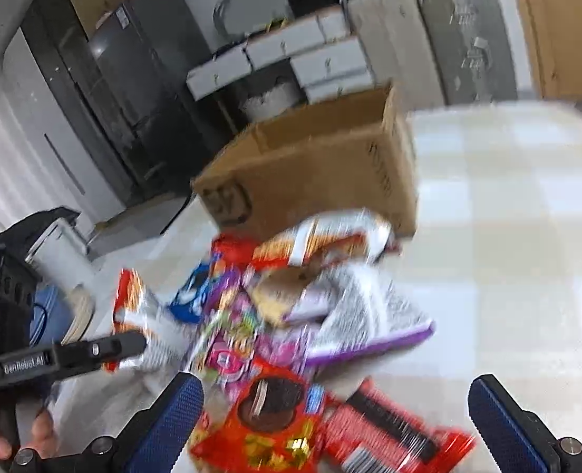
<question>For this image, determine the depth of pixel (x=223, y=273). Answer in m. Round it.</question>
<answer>Close to 0.26 m.</answer>
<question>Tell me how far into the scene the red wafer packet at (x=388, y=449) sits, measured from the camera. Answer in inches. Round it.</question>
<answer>5 in or so.</answer>
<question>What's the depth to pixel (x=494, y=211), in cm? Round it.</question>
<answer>Around 25 cm.</answer>
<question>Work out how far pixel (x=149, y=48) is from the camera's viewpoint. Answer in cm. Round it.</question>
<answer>Approximately 156 cm.</answer>
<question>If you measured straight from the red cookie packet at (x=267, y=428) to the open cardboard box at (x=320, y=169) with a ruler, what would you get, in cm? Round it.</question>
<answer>My estimate is 19 cm.</answer>
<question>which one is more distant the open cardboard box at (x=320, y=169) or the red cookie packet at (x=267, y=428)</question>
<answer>The open cardboard box lies farther out.</answer>
